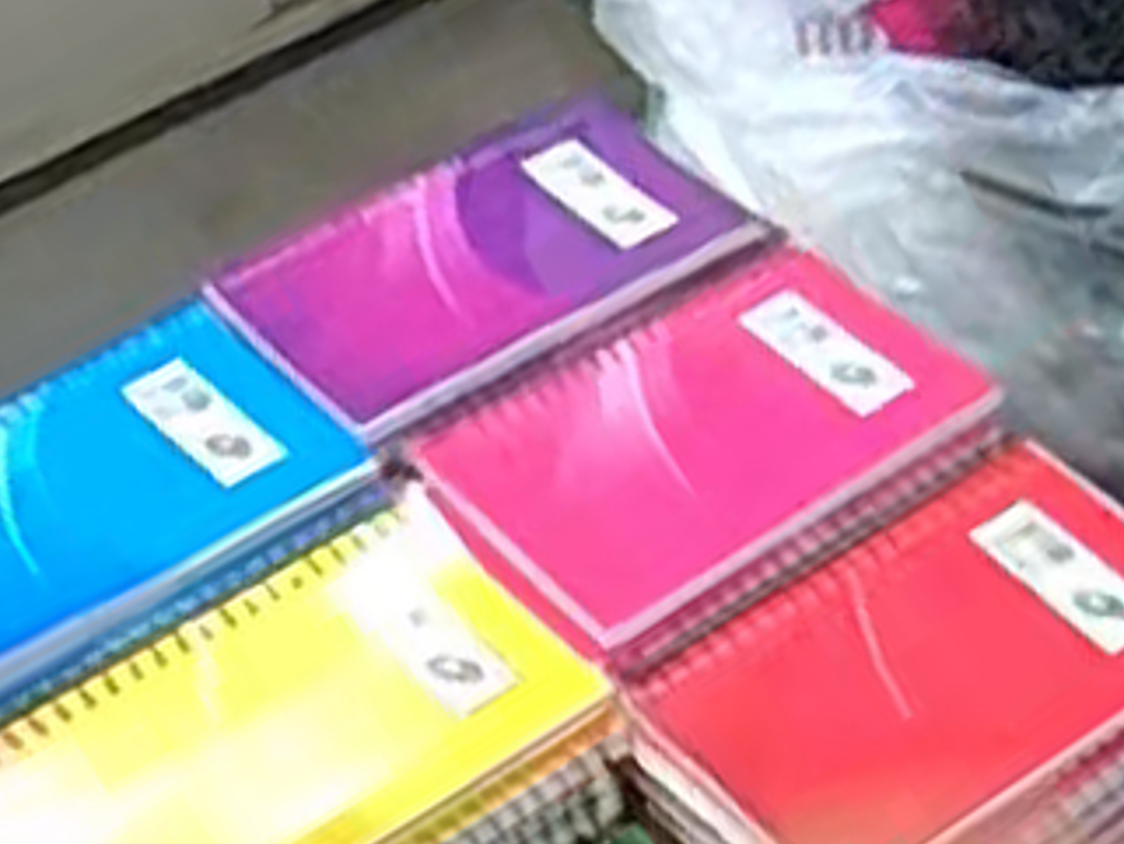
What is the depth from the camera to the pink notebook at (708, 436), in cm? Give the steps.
Edge pixels: (499, 581), (911, 324)
Physical size parallel to the image plane ≈ 12.6 cm
Apparent size = √((911 − 499)² + (581 − 324)²) = 486 px
Focal length ≈ 2340 px
Distance from the camera = focal length × physical size / apparent size = 2340 × 12.6 / 486 = 60.7 cm
